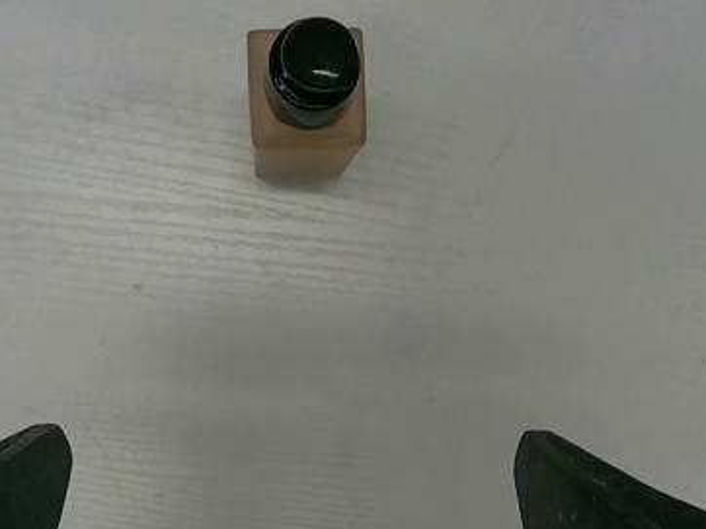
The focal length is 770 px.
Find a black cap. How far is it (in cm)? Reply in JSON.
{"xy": [316, 61], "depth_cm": 17.1}
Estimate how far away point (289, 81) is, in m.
0.175
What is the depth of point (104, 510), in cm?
27.2
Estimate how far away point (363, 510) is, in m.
0.280
